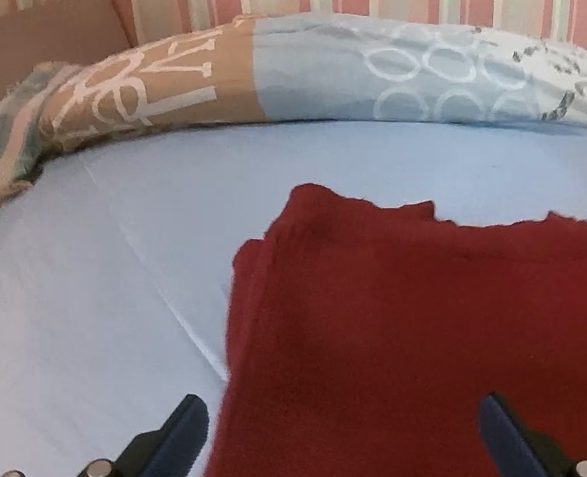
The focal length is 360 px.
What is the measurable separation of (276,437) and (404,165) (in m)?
0.37

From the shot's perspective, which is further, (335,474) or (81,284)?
(81,284)

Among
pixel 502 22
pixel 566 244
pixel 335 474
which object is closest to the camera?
pixel 335 474

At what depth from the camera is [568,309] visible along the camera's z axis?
182mm

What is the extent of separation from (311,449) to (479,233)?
0.686 feet

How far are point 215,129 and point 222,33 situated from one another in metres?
0.22

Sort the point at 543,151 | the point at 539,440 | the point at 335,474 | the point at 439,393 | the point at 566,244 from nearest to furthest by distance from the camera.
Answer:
the point at 539,440
the point at 335,474
the point at 439,393
the point at 566,244
the point at 543,151

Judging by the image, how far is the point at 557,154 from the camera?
1.456 feet

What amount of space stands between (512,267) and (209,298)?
23.4cm

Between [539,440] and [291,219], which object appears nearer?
[539,440]

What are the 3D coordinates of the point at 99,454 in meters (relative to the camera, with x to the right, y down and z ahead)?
(-0.130, 0.128, 0.173)

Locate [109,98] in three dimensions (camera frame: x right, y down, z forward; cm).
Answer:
(-38.3, -29.9, 62.8)

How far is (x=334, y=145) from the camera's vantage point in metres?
0.50

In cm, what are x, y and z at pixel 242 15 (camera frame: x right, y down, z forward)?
(-24.6, -97.0, 132.0)

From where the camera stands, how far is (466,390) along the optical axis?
0.530 ft

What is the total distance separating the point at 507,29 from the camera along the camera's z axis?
3.793 ft

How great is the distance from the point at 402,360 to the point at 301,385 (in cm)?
5.9

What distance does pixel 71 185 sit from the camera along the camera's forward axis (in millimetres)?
553

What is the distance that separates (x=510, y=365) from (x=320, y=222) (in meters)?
0.16

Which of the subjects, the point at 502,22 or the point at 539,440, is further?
the point at 502,22

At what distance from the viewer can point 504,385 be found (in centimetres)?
15.7

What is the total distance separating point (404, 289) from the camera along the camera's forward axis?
22.3 cm

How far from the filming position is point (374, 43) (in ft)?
1.82
